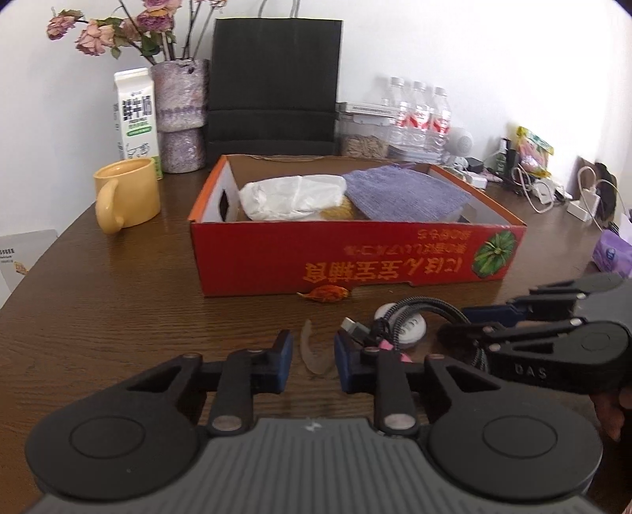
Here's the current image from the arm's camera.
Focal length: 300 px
**How far into the scene is point [300, 270], counting from the camera? No need to be exact.**
about 9 inches

**How far into the scene is point [404, 81], counting from the camera? No need to be exact.**
about 23 inches

**How far into the scene is point [191, 405], counting from the camera? No need to be exact.**
about 3 inches

**How far into the scene is point [234, 310], counting from the camera? No need to be exact.**
about 9 inches

**How far into the scene is point [561, 289], counting from the camera? No need to be exact.**
about 6 inches

**How far into the scene is point [241, 248], counting from the camera? No need to be exact.**
about 8 inches

